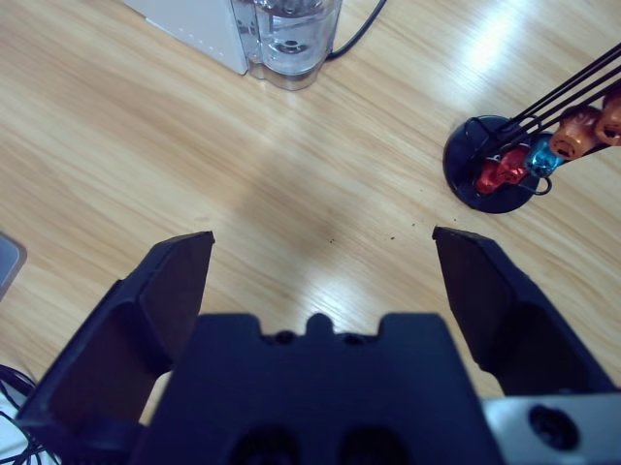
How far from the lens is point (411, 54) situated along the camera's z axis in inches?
12.87

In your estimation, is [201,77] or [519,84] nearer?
[201,77]

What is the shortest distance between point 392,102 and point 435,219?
0.14 m

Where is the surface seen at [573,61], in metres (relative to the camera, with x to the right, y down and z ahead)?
(0.316, -0.229, 0.343)

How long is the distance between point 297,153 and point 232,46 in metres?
0.11

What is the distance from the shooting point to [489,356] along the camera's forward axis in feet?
0.27

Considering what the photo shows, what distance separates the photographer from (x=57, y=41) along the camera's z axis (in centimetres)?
29.7

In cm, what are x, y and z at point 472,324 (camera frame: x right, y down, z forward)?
(4.9, 2.5, 9.1)

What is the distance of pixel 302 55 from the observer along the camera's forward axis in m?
0.27

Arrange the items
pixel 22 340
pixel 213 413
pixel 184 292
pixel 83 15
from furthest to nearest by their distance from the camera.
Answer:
pixel 83 15
pixel 22 340
pixel 184 292
pixel 213 413

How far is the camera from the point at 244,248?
0.30 meters

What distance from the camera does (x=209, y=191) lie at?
30.0 cm

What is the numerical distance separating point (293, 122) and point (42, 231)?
27.9 centimetres

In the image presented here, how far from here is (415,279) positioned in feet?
1.02

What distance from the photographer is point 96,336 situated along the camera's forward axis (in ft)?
0.20

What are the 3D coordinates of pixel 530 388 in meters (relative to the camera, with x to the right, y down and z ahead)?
(0.053, 0.036, 0.071)

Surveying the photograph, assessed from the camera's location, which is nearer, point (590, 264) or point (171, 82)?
point (171, 82)

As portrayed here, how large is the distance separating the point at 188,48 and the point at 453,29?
0.30 m

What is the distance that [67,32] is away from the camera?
299 mm

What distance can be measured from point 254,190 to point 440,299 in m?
0.23

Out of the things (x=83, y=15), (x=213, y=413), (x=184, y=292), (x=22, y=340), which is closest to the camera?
(x=213, y=413)

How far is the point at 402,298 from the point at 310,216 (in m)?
0.13

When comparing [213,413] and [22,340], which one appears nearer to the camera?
[213,413]
